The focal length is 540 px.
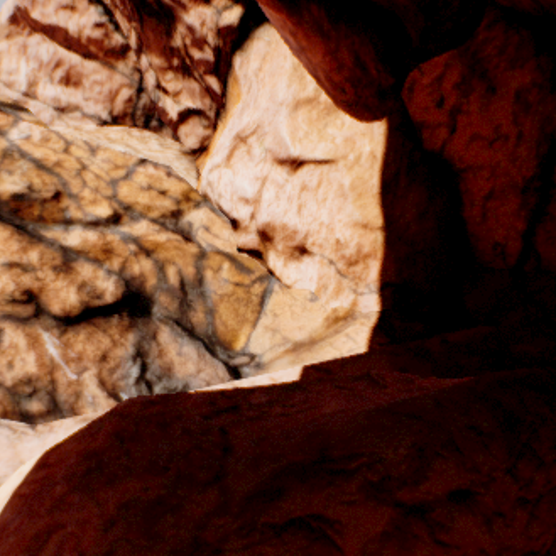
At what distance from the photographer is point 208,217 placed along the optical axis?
1915cm

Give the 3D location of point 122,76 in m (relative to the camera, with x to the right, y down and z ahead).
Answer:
(-9.06, -11.57, 31.44)

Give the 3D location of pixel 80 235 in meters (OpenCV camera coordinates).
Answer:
(-6.10, -1.27, 16.43)

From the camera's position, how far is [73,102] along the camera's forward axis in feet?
112

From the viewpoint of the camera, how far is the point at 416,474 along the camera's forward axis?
177 centimetres

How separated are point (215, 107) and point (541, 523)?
21917mm

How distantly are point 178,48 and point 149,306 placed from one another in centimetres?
1109

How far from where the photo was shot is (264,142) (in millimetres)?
18508

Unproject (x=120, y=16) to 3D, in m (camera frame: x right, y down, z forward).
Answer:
(-6.80, -11.20, 23.44)

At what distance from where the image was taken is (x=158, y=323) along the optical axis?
1653 centimetres

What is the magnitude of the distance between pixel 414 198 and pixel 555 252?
4215mm

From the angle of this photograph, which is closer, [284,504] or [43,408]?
[284,504]

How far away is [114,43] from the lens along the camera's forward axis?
30236mm

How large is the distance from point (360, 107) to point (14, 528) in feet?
26.5

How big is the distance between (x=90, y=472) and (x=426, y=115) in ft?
52.5

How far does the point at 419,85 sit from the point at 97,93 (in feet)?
76.2

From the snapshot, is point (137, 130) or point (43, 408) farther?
point (137, 130)

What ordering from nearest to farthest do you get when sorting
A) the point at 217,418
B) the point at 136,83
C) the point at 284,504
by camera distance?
the point at 284,504 → the point at 217,418 → the point at 136,83

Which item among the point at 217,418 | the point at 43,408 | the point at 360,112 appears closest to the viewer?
the point at 217,418

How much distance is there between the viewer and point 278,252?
1827 centimetres

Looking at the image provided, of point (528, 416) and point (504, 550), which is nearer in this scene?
point (504, 550)

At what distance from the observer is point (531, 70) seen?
1354 cm

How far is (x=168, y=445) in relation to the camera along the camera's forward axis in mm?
1896
